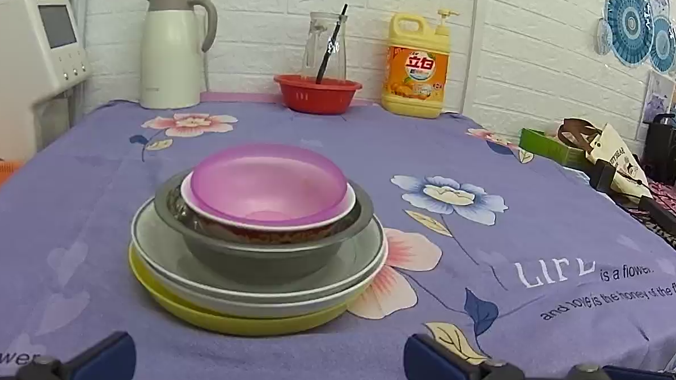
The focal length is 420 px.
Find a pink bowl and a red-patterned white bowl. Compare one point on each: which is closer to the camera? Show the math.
Pink bowl: pixel (268, 189), depth ~ 28.3 cm
Red-patterned white bowl: pixel (263, 231), depth ~ 23.2 cm
Depths: 23.2 < 28.3
Closer: red-patterned white bowl
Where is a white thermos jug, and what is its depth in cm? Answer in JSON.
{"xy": [173, 49], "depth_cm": 76.3}
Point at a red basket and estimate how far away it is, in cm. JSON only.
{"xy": [317, 92], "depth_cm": 78.8}
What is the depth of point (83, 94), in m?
0.90
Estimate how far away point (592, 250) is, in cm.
36.8
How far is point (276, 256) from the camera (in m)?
0.23
